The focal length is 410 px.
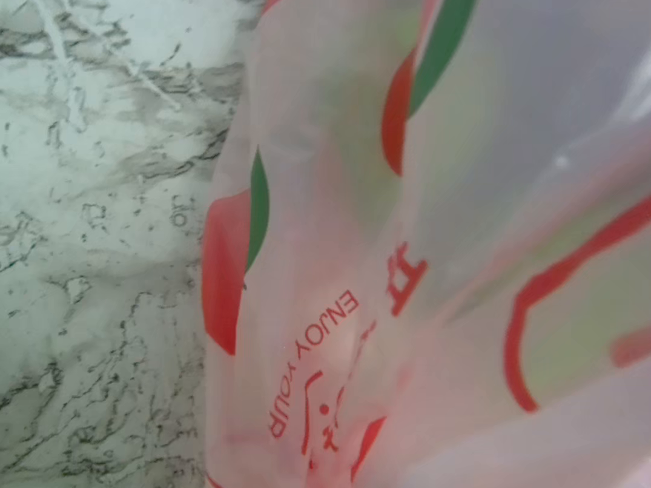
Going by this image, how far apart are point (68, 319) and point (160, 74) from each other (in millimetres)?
100

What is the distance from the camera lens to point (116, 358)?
0.138m

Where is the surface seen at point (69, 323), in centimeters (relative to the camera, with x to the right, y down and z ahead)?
(-9.3, 2.7, 13.5)

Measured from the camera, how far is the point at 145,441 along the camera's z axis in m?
0.135

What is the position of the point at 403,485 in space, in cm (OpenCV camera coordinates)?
(1.6, 4.8, 8.5)

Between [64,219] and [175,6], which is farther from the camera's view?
[175,6]

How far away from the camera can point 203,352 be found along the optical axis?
148 mm

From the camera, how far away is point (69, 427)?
0.128 m

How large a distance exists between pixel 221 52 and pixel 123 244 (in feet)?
0.293

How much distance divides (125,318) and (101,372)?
0.020 m

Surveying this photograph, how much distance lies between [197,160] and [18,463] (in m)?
0.122

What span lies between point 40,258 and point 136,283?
35 millimetres

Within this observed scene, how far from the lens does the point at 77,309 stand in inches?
5.40

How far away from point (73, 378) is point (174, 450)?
0.144 feet

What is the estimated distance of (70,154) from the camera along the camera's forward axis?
14.9cm

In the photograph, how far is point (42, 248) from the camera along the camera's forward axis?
0.453 ft

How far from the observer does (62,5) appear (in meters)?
0.161

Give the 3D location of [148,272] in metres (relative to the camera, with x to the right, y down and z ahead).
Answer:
(-0.068, 0.010, 0.148)

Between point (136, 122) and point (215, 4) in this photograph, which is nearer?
point (136, 122)

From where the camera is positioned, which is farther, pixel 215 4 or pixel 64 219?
pixel 215 4

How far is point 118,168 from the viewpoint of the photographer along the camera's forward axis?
0.503ft
